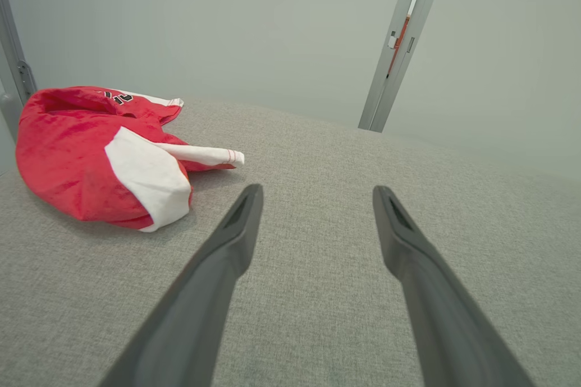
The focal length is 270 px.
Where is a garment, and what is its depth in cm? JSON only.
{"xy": [103, 166], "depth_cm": 18.6}
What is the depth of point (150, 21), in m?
0.680
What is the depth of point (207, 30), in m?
0.681
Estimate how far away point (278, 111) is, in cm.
46.8
